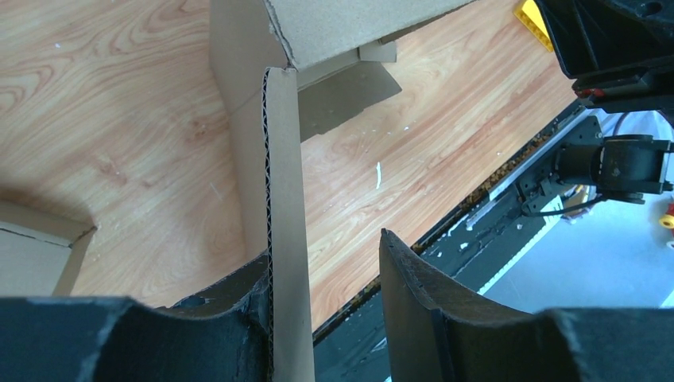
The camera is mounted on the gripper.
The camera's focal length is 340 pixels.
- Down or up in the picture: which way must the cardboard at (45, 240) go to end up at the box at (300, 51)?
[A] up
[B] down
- A
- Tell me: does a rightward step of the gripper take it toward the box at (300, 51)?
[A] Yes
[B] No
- B
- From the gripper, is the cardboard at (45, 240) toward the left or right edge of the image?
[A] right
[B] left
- B
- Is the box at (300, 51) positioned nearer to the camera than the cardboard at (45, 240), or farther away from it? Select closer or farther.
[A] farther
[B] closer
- B
